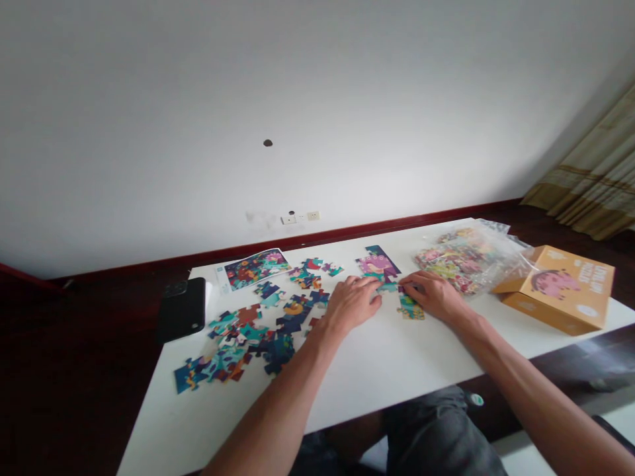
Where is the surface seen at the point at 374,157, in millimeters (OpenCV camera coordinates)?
(351, -643, 1203)

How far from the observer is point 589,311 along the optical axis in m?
0.308

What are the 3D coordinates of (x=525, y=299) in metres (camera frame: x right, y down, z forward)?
(0.397, 0.156, 0.352)

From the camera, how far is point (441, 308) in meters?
0.358

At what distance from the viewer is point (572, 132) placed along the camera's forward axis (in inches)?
46.26

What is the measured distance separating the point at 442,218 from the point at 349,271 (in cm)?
180.9

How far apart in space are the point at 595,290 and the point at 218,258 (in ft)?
6.065

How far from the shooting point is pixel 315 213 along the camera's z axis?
1454mm

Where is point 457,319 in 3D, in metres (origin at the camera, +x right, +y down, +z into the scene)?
(0.250, 0.191, 0.340)

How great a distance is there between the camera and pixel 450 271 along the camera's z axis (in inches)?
17.78

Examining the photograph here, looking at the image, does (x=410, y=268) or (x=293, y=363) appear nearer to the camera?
(x=293, y=363)

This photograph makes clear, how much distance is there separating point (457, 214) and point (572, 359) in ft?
5.122

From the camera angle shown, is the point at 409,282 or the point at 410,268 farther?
the point at 410,268

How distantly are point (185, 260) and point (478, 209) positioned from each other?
2720mm

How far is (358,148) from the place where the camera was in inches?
45.04

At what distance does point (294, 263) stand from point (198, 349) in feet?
0.958

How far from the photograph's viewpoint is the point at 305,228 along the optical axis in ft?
5.159

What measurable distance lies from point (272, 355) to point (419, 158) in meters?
1.519

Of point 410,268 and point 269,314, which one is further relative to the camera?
point 410,268

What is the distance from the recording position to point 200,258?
1.643 metres

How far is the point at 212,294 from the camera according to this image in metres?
0.522
